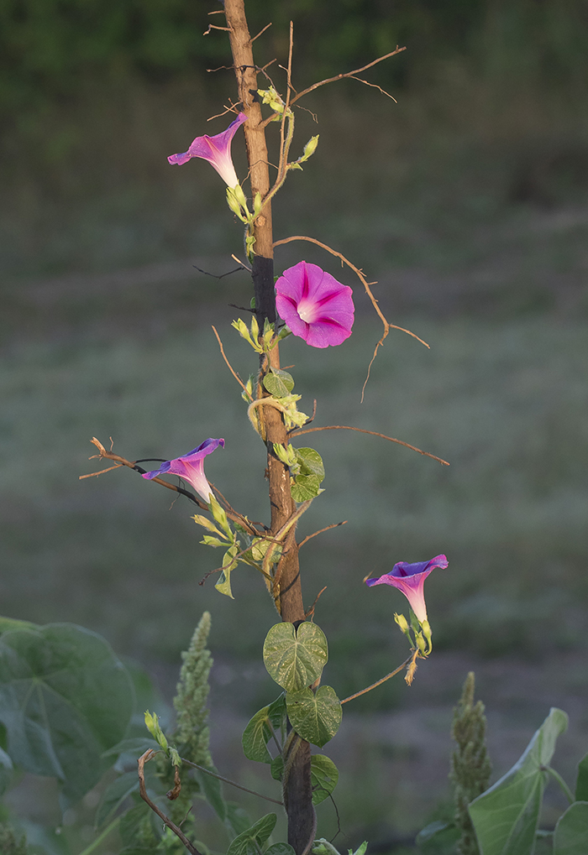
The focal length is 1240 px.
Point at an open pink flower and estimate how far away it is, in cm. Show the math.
Pixel: (315, 305)
Edge pixels: (284, 270), (344, 341)
Apparent size = √((344 − 284)² + (341 − 270)²) = 93 px
Real size ≈ 6.3 cm
Depth = focal length × real size ÷ apparent size = 1240 × 6.3 ÷ 93 = 84.0 cm
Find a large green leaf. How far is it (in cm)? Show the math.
Pixel: (296, 654)
Edge pixels: (286, 690), (304, 622)
Apparent size = √((304 − 286)² + (690 − 622)²) = 70 px
Real size ≈ 4.8 cm
Depth = focal length × real size ÷ apparent size = 1240 × 4.8 ÷ 70 = 85.0 cm
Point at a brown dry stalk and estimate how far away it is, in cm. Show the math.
Pixel: (369, 295)
Edge pixels: (305, 236), (425, 346)
Apparent size = √((425 − 305)² + (346 − 236)²) = 163 px
Real size ≈ 11.3 cm
Depth = focal length × real size ÷ apparent size = 1240 × 11.3 ÷ 163 = 86.0 cm
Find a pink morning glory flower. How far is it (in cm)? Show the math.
Pixel: (412, 581)
Edge pixels: (370, 586), (447, 565)
Apparent size = √((447 − 370)² + (586 − 565)²) = 80 px
Real size ≈ 5.6 cm
Depth = focal length × real size ÷ apparent size = 1240 × 5.6 ÷ 80 = 86.8 cm
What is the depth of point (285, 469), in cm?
85.7
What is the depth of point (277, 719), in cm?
91.4
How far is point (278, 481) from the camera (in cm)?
85.6
